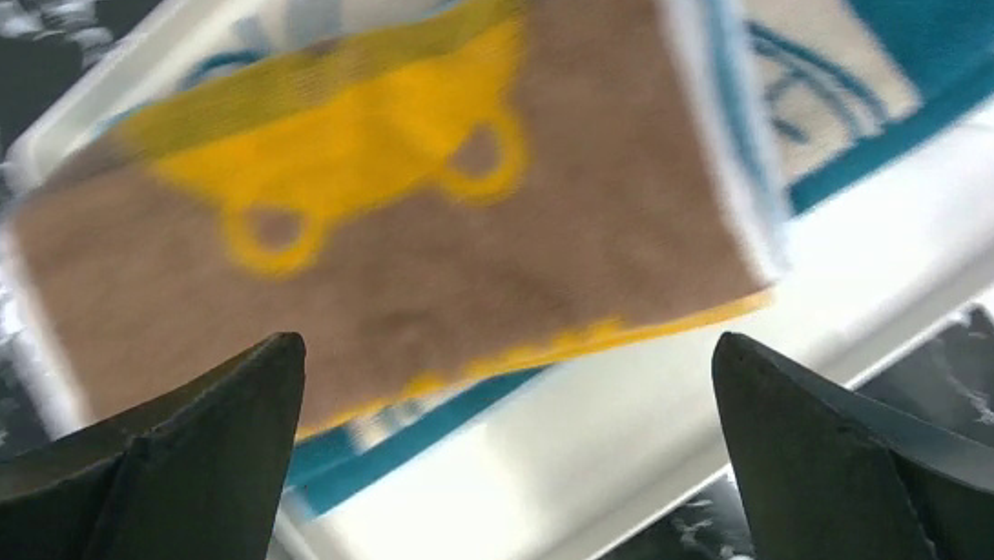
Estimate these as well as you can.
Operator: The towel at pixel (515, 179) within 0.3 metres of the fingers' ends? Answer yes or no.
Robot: Yes.
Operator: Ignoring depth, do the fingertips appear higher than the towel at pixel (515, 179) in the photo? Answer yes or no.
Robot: No.
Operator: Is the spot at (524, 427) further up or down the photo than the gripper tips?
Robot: Down.
